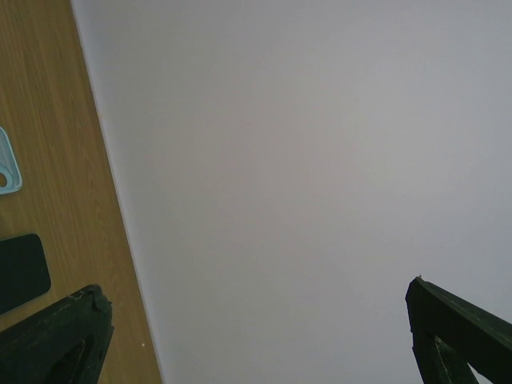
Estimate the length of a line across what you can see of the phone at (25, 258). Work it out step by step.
Physical size: about 7.2 cm
Opposite edges: (25, 234), (25, 302)
Size in pixels = 302 - 234 = 68 px
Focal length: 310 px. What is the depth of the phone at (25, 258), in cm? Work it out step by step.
Depth = focal length * physical size / size in pixels = 310 * 7.2 / 68 = 32.8 cm
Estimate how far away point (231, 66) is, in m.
0.524
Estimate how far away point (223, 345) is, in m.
0.585
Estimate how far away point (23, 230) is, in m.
0.349
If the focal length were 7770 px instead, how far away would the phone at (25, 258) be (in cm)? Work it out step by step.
Depth = focal length * physical size / size in pixels = 7770 * 7.2 / 68 = 822.7 cm
